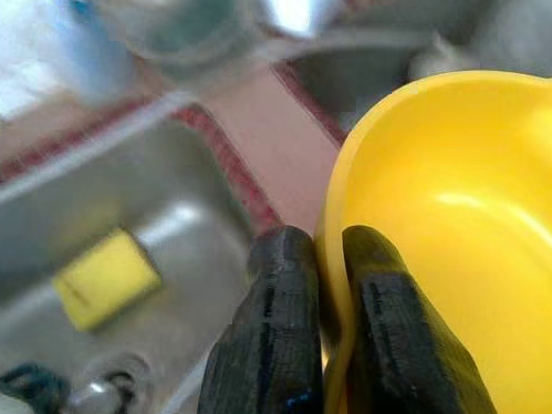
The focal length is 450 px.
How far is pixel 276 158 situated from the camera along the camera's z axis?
0.332 metres

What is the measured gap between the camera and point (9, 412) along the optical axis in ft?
1.242

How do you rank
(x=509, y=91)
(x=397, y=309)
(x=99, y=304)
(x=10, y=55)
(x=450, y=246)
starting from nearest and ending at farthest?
(x=397, y=309) → (x=509, y=91) → (x=450, y=246) → (x=10, y=55) → (x=99, y=304)

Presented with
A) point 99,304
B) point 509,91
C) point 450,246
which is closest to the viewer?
point 509,91

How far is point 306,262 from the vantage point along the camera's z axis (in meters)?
0.080

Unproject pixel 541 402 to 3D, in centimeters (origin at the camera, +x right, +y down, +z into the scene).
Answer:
(8.2, 6.0, 13.3)

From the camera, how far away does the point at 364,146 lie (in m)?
0.106

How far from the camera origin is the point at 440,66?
493 mm

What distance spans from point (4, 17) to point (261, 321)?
42.0 centimetres

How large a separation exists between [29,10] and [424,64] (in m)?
0.389

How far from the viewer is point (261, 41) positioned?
39.1cm

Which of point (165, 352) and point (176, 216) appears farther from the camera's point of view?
point (176, 216)

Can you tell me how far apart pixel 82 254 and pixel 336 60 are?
1.084 ft

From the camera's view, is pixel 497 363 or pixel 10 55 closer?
pixel 497 363

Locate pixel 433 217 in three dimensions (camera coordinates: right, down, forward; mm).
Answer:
(54, 4, 152)

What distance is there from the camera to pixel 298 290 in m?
0.072

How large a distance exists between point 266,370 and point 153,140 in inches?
14.57

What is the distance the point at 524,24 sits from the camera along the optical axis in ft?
1.439

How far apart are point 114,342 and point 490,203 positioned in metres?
0.410

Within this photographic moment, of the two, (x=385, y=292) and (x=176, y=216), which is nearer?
(x=385, y=292)

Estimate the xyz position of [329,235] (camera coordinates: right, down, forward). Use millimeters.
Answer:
(10, 5, 85)

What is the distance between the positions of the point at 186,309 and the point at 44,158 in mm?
194

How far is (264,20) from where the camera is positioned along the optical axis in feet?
1.326
